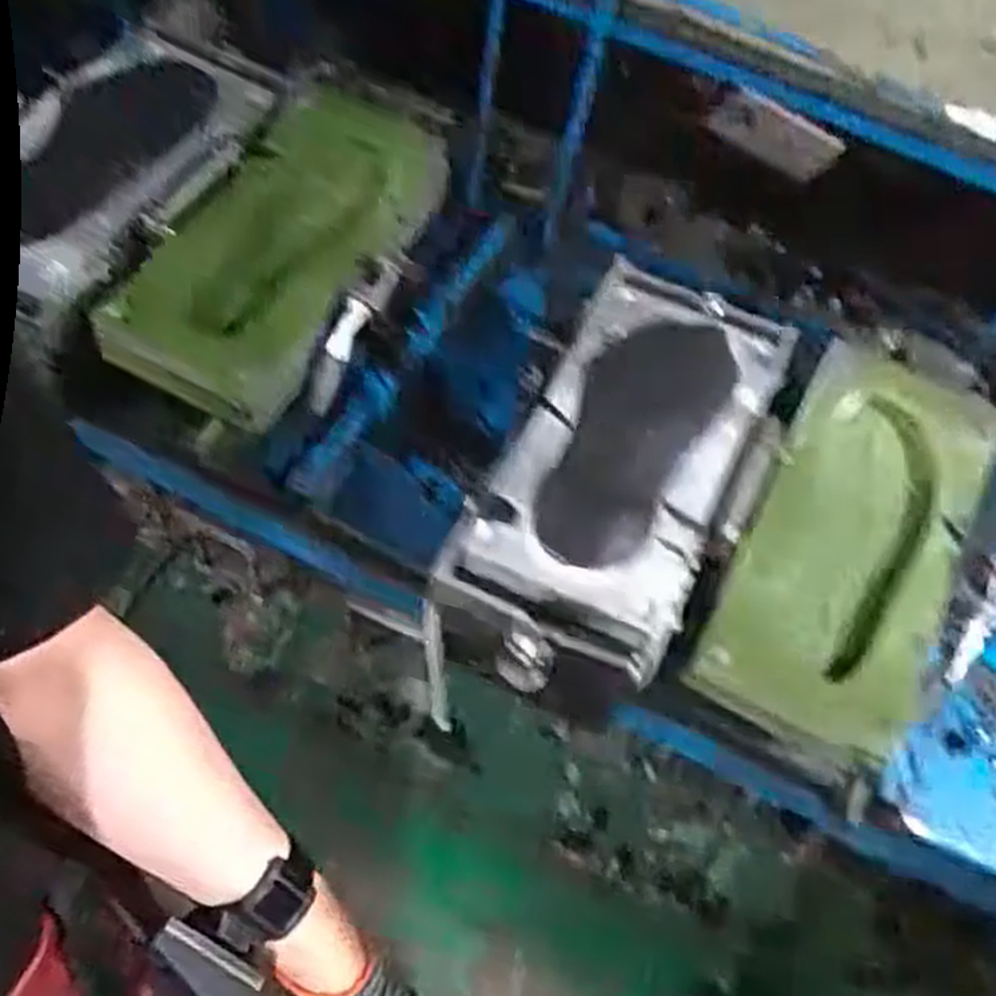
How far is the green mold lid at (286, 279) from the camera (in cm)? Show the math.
Opposite edges: (381, 105), (164, 392)
True size ≈ 35.9 cm
Size in pixels = √((381 − 164)² + (392 − 105)²) = 360 px
Focal length ≈ 1040 px
Depth = focal length × true size ÷ size in pixels = 1040 × 35.9 ÷ 360 = 103.7 cm
